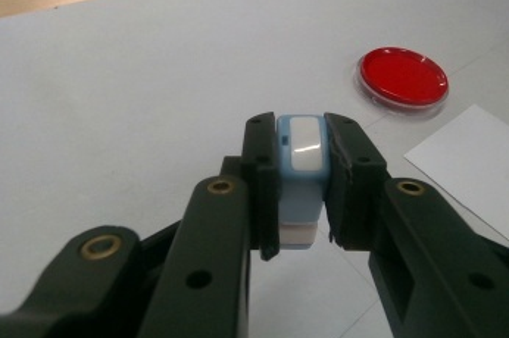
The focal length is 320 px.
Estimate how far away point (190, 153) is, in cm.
22.0
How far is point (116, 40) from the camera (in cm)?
29.1
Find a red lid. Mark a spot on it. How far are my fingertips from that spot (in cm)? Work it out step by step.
Where the fingertips would meet: at (290, 156), depth ~ 10.8 cm
Red lid: at (403, 77), depth ~ 27.6 cm
Forward = object depth - fingertip depth = 27.6 - 10.8 = 16.8 cm
Right of the fingertips ~ 10.5 cm
Down from the fingertips ~ -7.7 cm
Distance = sqrt(forward**2 + right**2 + down**2) = sqrt(16.8**2 + 10.5**2 + (-7.7)**2) = 21.3 cm
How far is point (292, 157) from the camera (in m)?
0.10
